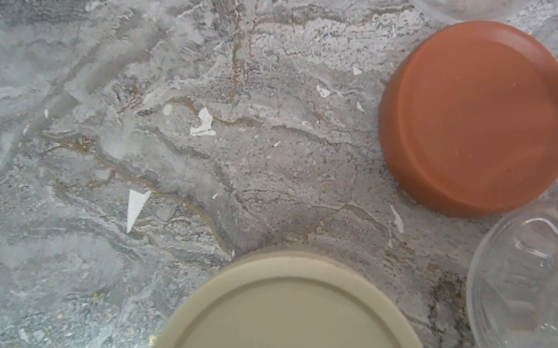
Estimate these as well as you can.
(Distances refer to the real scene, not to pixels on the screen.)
How far is the spot at column 193, row 244 away from the spot at column 338, row 319? Answer: 9.7 centimeters
Who's closer to the camera, the spot at column 287, row 215 or the spot at column 221, row 338? Answer: the spot at column 221, row 338
Depth of the spot at column 112, row 9 from the viewer? Answer: 19.1 centimeters
need distance the spot at column 287, row 215 to the spot at column 128, row 203 Answer: 7.7 centimeters
Given 6 centimeters, is the spot at column 525, row 167 nearer the camera than that? Answer: no
